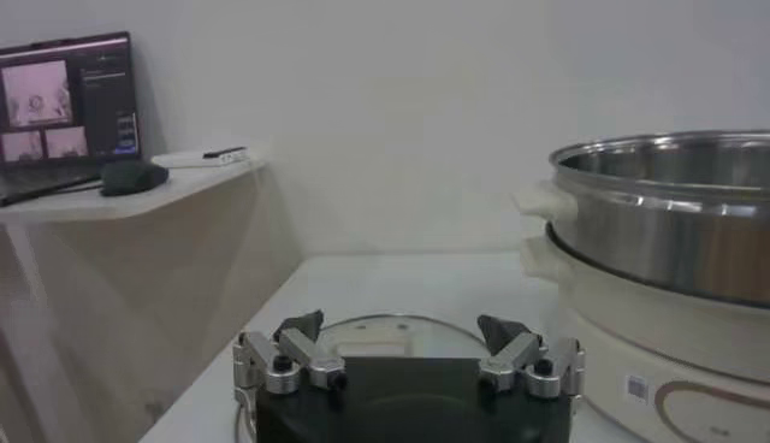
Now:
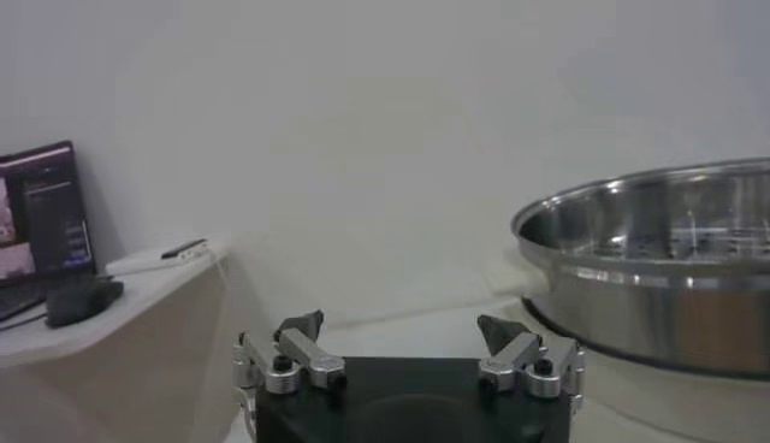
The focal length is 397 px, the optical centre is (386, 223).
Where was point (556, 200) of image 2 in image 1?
[599, 147]
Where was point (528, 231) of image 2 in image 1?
[567, 164]
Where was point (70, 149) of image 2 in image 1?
[127, 41]
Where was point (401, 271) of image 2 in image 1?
[428, 207]
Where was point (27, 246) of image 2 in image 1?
[81, 129]
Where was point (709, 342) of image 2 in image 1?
[729, 270]
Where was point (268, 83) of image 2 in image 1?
out of view
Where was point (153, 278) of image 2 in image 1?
[194, 173]
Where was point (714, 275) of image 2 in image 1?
[751, 202]
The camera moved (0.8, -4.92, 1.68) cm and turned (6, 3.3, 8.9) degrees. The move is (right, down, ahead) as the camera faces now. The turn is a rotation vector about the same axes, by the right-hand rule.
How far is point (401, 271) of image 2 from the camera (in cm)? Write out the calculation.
Same point in image 1: (428, 207)
Lens distortion: small
Without the rotation = (428, 207) rotated by (-6, -3.3, -8.9) degrees = (405, 244)
Shift in y = 244 - 271 = -27 px
Pixels from centre = 244 - 223 = 21 px
Depth = (focal length × move down - pixels from centre × move ahead) / shift = (397 × (-4.92) - 21 × 1.68) / (-27) = (-1953.24 - 35.28) / (-27) = -1988.52 / (-27) = 73.6 cm
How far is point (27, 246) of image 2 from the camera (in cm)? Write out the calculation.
Same point in image 1: (81, 129)
Lens distortion: small
Without the rotation = (81, 129) rotated by (-6, -3.3, -8.9) degrees = (39, 220)
Shift in y = 220 - 246 = -26 px
Pixels from centre = 220 - 223 = -3 px
Depth = (focal length × move down - pixels from centre × move ahead) / shift = (397 × (-4.92) - (-3) × 1.68) / (-26) = (-1953.24 - (-5.04)) / (-26) = -1948.2 / (-26) = 74.9 cm
